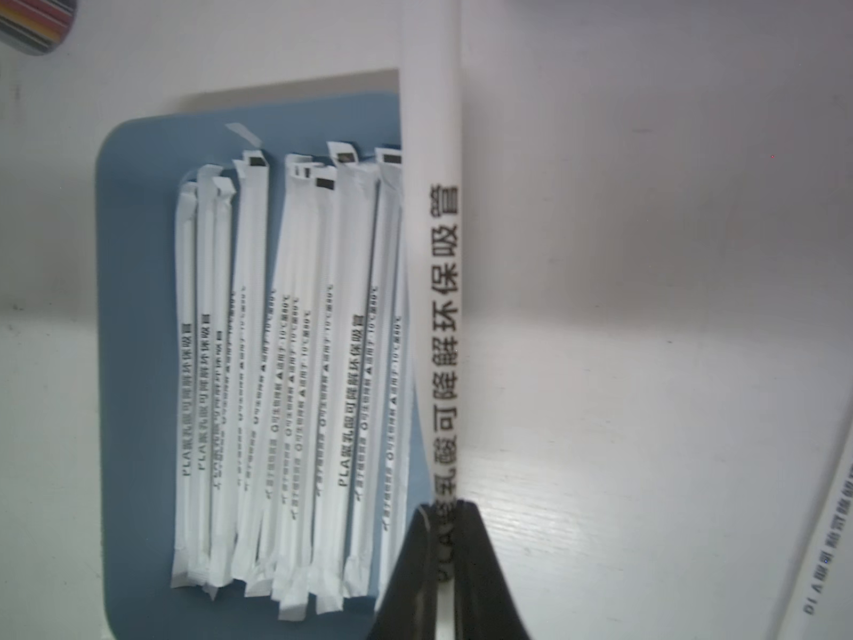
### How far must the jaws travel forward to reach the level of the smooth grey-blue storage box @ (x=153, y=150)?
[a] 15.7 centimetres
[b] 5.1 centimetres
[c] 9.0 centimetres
[a]

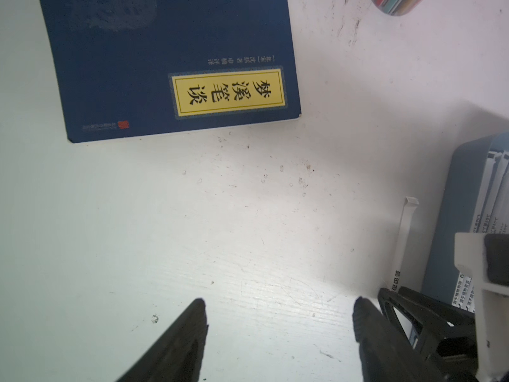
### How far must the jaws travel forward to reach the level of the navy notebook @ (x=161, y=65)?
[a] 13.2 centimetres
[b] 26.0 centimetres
[a]

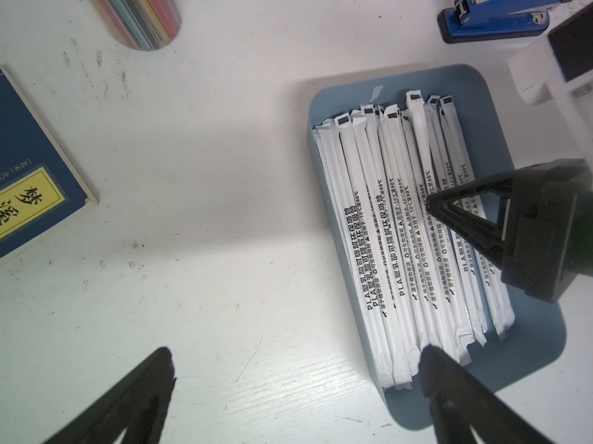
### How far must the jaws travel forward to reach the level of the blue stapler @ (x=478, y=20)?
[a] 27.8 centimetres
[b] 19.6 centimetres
[a]

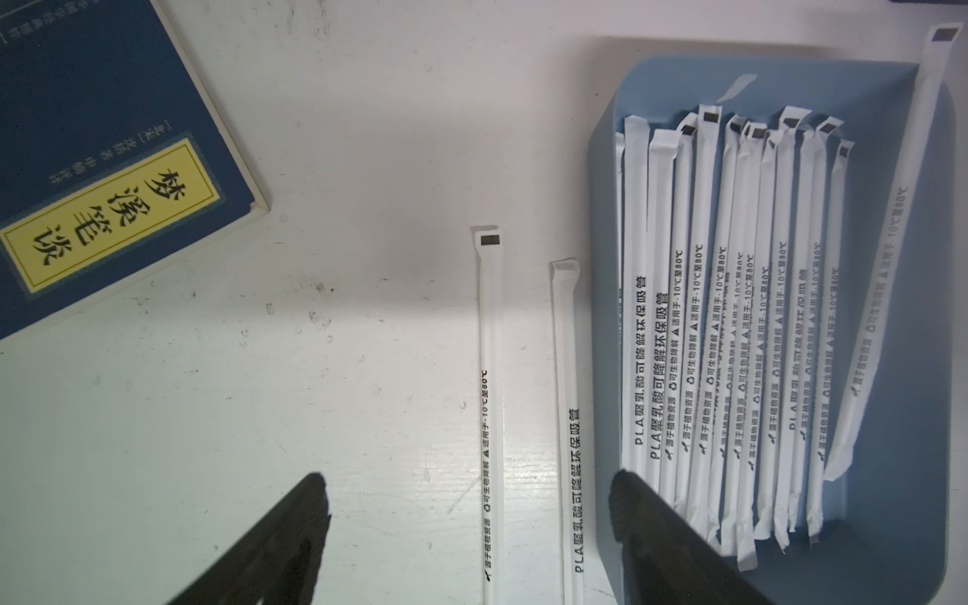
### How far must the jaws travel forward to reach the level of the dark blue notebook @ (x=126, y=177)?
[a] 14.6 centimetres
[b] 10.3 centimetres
[b]

